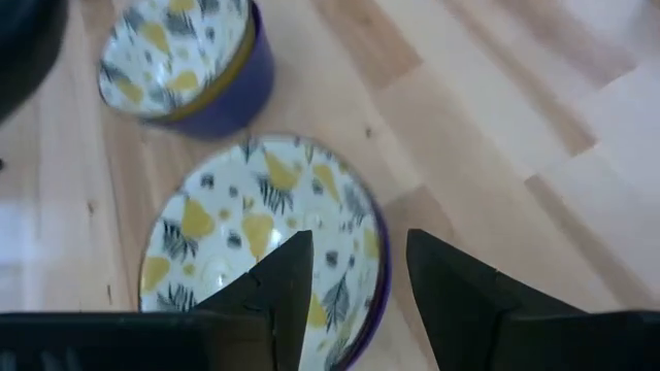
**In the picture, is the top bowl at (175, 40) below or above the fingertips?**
above

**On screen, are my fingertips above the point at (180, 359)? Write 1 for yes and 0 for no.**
1

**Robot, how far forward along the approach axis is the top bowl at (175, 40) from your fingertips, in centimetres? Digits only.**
19.2

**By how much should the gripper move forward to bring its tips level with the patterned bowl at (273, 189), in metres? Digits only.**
0.082

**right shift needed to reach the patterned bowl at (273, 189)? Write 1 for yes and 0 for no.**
0

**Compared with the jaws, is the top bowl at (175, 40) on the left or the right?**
left

